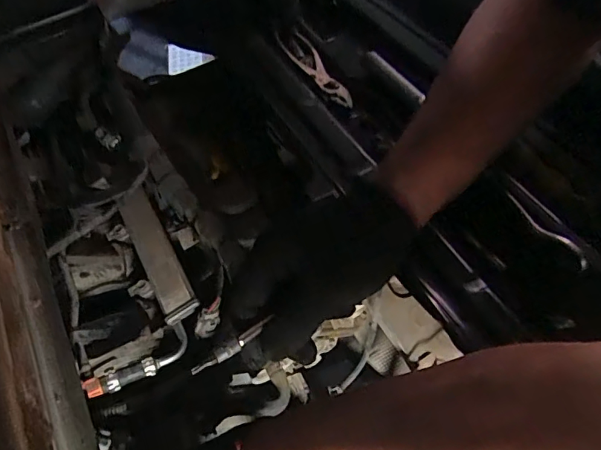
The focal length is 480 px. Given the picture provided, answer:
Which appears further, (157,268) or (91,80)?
(91,80)

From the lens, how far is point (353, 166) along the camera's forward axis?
0.440 metres

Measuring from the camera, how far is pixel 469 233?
40.4 cm

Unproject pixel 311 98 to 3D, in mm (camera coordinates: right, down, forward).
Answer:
(11, -130, 496)

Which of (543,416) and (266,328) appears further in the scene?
(266,328)

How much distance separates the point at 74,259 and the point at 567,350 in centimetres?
41.9

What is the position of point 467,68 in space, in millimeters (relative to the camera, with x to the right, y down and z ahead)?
(126, -118, 370)

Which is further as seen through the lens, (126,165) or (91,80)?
(91,80)

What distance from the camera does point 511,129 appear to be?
0.374 m

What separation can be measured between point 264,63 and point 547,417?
43.7 cm

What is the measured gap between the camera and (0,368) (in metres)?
0.263

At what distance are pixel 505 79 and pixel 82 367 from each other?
0.403m

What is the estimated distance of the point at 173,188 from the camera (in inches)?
19.58

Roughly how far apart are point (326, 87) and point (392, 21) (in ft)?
0.458

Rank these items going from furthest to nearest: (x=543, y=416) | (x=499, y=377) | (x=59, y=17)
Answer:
(x=59, y=17), (x=499, y=377), (x=543, y=416)

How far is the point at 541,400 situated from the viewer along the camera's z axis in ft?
0.803

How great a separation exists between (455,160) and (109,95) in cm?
42.2

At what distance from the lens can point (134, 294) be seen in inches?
18.40

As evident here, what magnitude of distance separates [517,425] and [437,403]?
4.7 centimetres

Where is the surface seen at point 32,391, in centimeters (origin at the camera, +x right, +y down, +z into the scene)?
(-16.2, 10.0, 28.8)

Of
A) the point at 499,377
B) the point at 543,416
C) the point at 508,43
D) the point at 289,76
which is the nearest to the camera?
the point at 543,416

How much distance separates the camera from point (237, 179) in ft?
1.668

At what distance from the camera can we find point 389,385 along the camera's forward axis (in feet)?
1.046
